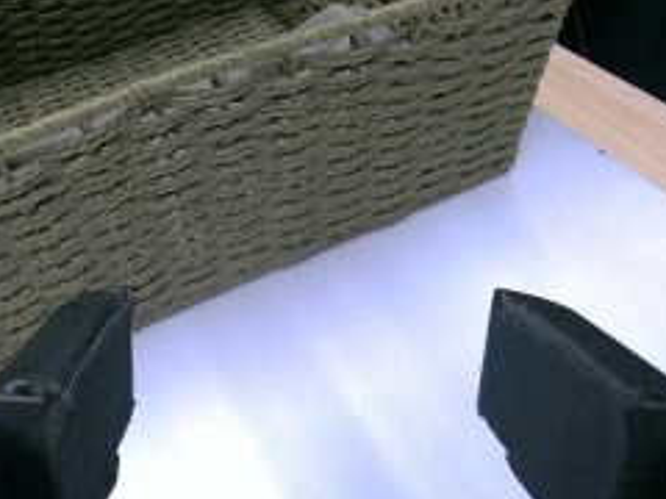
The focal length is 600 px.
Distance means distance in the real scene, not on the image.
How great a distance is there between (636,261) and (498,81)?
0.111m

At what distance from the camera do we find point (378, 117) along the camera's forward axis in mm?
275

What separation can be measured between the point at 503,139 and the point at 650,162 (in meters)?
0.115

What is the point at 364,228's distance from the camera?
1.048 feet

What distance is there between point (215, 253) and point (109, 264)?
0.050 metres

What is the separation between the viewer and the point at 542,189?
0.351 metres

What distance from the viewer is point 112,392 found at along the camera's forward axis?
3.38 inches

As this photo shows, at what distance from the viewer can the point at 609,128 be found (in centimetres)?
41.7

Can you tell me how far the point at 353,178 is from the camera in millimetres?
290

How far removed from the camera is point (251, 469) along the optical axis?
23.4cm

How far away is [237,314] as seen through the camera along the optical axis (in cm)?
28.7

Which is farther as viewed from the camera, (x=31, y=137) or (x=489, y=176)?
(x=489, y=176)

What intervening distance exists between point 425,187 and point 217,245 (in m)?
0.117

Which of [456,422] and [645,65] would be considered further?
[645,65]

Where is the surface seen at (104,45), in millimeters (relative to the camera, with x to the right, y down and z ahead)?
(-172, -153, 439)

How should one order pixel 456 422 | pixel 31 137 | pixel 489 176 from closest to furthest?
pixel 31 137 → pixel 456 422 → pixel 489 176

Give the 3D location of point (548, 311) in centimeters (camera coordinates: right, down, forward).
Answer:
(3.1, 0.9, 9.4)

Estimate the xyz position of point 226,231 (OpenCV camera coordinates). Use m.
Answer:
(-0.049, -0.008, 0.270)

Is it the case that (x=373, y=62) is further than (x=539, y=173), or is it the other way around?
(x=539, y=173)

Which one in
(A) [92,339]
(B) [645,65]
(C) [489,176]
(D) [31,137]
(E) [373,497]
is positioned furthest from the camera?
(B) [645,65]

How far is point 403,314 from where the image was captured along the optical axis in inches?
11.40

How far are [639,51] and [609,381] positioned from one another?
1.479 m

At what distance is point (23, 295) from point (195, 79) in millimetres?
110
